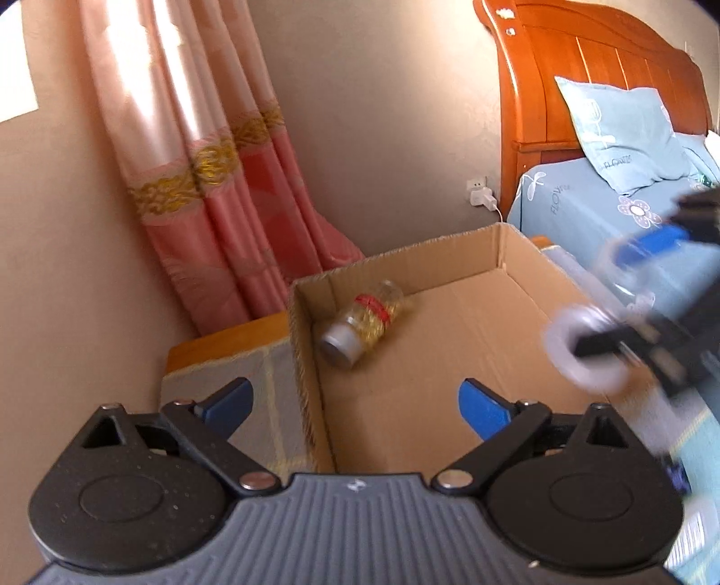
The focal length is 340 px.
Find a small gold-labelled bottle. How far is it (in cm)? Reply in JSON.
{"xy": [358, 327], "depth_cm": 30.1}
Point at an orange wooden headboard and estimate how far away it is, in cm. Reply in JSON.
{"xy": [573, 53], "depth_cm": 70.2}
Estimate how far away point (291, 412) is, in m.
0.303
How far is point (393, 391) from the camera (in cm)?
28.9
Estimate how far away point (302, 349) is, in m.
0.278
